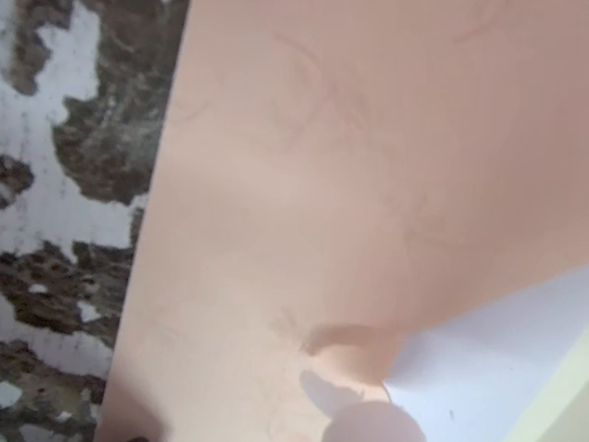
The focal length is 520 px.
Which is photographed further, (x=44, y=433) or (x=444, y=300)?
(x=44, y=433)

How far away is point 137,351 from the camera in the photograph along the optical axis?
130mm

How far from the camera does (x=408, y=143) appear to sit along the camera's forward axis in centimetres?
9.7

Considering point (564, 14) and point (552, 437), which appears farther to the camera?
point (552, 437)

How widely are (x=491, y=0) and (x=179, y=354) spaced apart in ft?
0.325

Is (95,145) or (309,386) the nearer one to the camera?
(95,145)

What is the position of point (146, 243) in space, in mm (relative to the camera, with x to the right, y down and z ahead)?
(-30, 5, 115)

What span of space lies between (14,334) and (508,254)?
4.52 inches

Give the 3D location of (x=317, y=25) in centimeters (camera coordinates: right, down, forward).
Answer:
(0.5, -3.1, 9.0)

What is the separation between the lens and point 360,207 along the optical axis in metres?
0.104

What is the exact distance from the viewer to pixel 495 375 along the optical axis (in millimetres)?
122

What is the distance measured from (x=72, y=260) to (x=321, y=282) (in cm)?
5.4

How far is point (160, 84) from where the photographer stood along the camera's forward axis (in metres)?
0.098

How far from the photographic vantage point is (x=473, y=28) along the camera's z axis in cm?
8.6

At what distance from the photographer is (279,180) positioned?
0.341 feet

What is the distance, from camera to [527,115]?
0.092 meters

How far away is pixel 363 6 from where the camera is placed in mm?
87

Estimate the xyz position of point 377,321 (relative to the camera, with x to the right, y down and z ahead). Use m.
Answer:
(0.020, 0.022, 0.117)

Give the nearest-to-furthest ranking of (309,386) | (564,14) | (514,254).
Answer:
1. (564,14)
2. (514,254)
3. (309,386)

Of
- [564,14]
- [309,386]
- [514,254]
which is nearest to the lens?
[564,14]

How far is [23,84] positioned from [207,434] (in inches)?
3.55

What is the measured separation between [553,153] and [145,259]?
0.087m

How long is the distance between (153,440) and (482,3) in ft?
0.421
